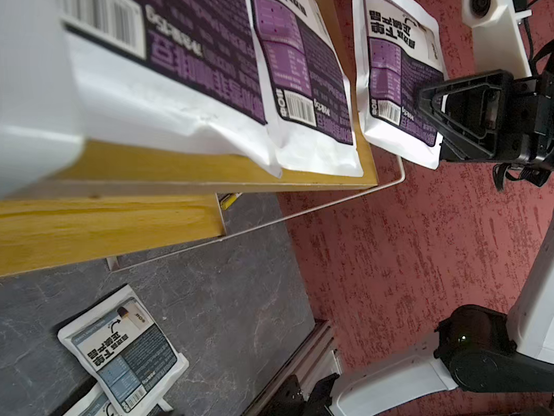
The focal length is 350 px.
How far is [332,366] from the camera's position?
83.9 cm

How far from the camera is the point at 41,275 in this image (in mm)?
406

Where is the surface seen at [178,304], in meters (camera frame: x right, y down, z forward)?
(-0.132, 0.128, 0.530)

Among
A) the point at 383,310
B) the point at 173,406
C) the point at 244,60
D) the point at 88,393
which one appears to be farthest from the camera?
the point at 383,310

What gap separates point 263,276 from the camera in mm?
712

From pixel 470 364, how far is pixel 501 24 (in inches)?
13.02

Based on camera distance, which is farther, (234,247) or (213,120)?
(234,247)

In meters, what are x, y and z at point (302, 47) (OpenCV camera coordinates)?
(0.014, -0.071, 0.173)

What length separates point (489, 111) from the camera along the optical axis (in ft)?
0.840

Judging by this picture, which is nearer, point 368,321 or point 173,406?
point 173,406

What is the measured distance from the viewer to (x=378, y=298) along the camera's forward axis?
2.655 feet

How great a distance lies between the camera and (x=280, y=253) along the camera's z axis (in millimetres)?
782

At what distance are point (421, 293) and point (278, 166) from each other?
0.731m

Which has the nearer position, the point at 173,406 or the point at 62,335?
the point at 62,335

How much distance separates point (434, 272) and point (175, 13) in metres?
0.765

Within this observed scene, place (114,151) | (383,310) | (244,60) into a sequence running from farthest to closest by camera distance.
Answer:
(383,310), (244,60), (114,151)

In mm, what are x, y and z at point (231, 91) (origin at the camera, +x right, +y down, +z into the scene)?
(-13, -34, 116)

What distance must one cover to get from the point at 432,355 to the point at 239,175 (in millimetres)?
395

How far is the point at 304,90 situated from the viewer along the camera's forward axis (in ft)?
0.546

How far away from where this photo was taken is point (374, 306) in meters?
0.817

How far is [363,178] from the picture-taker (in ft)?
0.874

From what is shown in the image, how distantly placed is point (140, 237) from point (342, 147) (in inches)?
7.27

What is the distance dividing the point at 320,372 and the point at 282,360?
147mm
